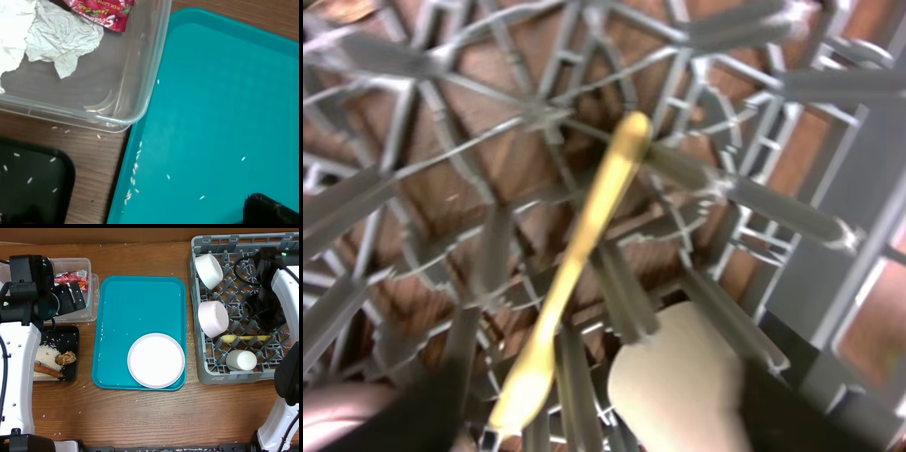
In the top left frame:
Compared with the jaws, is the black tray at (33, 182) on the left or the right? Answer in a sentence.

Relative to my fingers, the black tray at (33, 182) is on my left.

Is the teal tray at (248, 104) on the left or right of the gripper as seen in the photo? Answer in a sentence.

To line up with the teal tray at (248, 104), the gripper must shift right.

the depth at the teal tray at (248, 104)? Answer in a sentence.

The camera depth at the teal tray at (248, 104) is 14 in.

